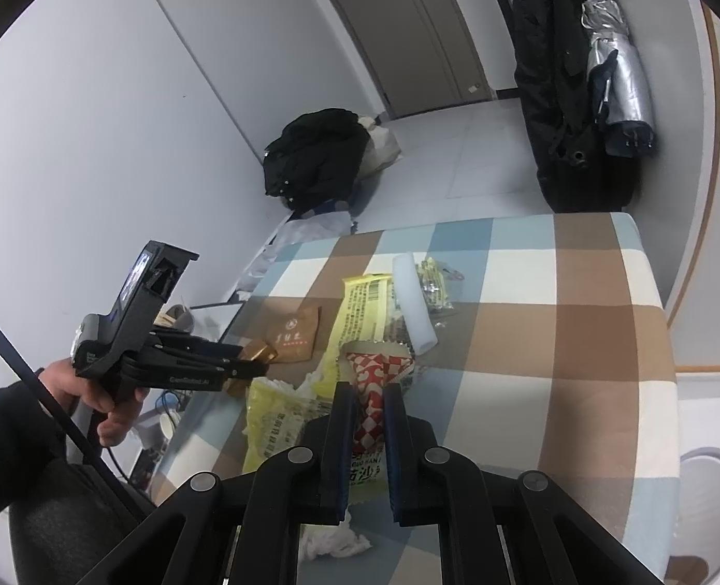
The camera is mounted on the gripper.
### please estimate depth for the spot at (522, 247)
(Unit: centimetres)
That's 26.0 centimetres.

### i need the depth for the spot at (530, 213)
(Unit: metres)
About 0.914 metres from the camera.

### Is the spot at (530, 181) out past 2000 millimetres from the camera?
no

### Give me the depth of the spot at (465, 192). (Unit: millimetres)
1148 millimetres, roughly.

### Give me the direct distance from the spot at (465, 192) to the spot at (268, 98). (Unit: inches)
Around 42.3 inches, point to point.

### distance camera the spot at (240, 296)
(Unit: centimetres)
100.6 centimetres.

